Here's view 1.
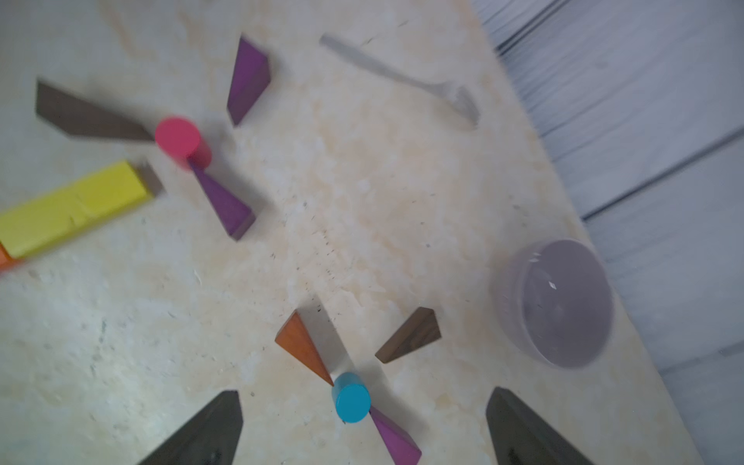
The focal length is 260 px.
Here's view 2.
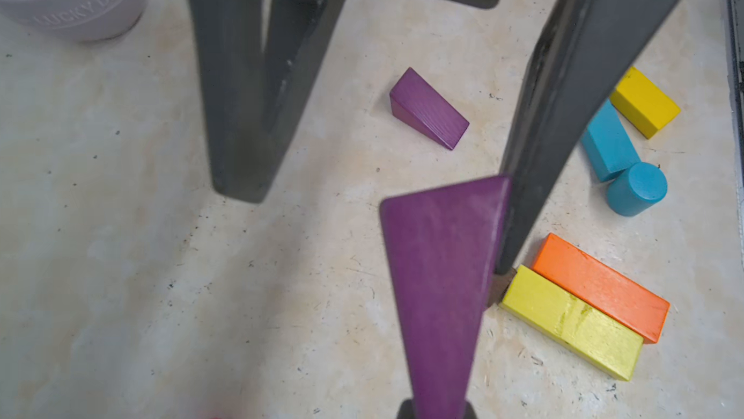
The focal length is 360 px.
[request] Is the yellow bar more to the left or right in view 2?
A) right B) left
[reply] A) right
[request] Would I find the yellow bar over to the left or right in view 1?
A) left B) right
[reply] A) left
